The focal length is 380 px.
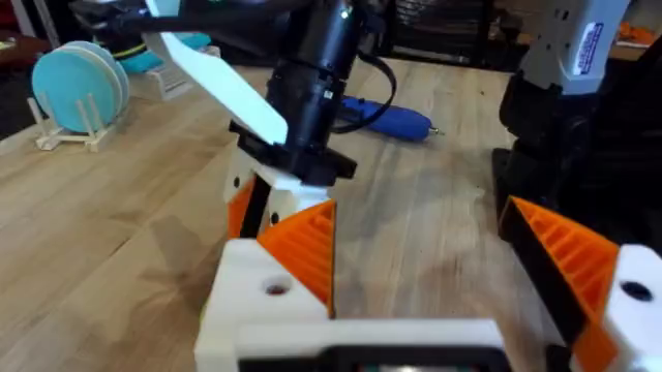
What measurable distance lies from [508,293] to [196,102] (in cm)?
58.2

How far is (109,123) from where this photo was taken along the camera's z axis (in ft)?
1.846

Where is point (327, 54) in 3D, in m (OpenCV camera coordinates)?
(-0.001, -0.094, 0.261)

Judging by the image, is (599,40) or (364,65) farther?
(364,65)

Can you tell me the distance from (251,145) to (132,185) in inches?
10.68

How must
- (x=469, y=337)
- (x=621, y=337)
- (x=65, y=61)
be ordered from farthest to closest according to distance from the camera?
(x=65, y=61), (x=621, y=337), (x=469, y=337)

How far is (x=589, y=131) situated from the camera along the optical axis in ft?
1.273

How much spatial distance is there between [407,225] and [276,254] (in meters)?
0.302

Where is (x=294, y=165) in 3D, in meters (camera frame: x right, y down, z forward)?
(-0.023, -0.016, 0.258)

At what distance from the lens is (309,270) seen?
144 mm

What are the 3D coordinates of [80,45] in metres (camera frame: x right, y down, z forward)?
(-0.350, -0.203, 0.532)

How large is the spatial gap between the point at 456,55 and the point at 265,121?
5.214 ft

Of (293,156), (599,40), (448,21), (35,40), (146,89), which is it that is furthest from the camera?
(448,21)

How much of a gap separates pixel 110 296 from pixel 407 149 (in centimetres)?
42.3

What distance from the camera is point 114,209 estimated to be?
0.437m

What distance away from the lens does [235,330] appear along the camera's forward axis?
109 millimetres

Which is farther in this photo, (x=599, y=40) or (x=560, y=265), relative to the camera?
(x=599, y=40)

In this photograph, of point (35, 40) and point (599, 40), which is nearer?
point (599, 40)

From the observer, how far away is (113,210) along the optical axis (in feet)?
1.428

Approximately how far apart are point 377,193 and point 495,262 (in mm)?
159

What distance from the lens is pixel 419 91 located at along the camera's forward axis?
75.7 cm

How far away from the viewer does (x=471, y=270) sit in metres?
0.379

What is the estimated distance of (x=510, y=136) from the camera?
2.015 feet
